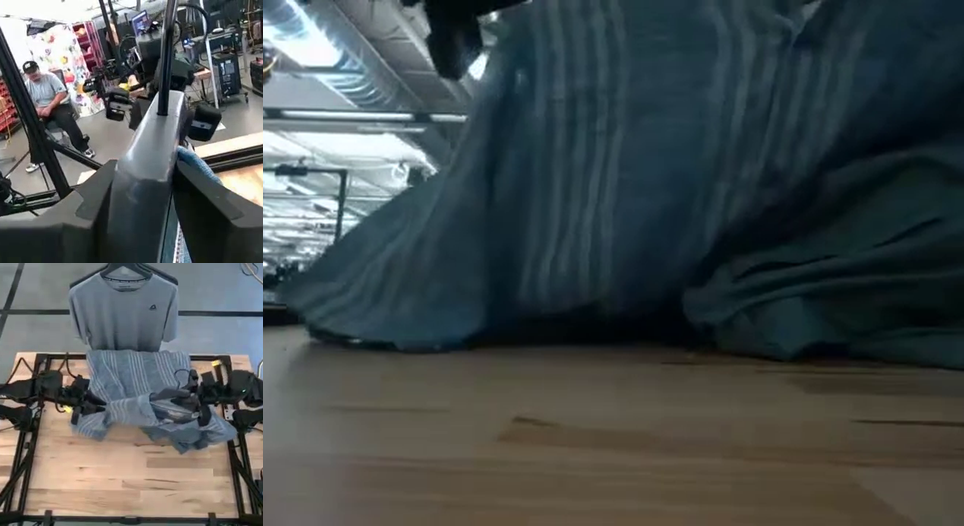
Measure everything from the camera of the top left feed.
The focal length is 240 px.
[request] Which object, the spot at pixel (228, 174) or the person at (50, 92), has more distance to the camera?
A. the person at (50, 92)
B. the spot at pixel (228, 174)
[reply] A. the person at (50, 92)
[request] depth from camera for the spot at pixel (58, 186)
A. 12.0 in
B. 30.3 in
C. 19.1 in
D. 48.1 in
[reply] B. 30.3 in
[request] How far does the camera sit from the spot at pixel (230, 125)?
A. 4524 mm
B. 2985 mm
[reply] B. 2985 mm
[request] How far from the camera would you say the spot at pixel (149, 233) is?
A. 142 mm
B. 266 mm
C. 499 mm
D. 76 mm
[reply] D. 76 mm
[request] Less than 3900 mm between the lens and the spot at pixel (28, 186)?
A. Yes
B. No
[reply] A. Yes
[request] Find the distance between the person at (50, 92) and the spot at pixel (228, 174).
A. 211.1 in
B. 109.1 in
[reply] B. 109.1 in
